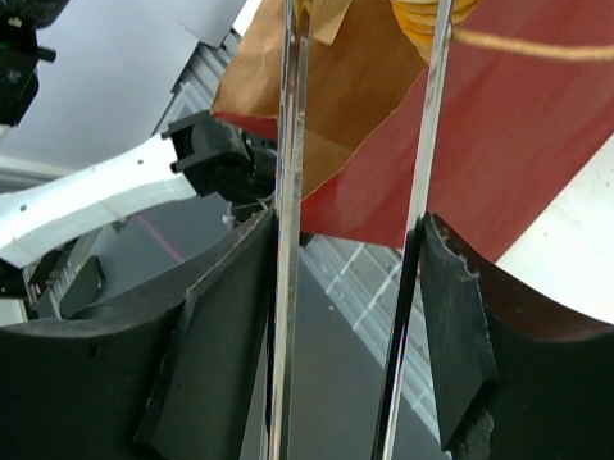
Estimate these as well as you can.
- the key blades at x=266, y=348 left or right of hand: can't see any key blades
